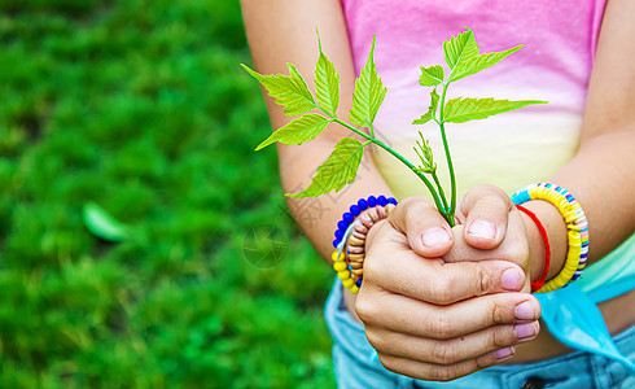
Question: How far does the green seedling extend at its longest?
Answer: 6 in

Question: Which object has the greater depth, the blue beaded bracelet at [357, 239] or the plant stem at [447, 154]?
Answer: The blue beaded bracelet

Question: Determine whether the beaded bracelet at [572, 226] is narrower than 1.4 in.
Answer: No

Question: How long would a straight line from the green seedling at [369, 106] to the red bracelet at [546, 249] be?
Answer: 6 in

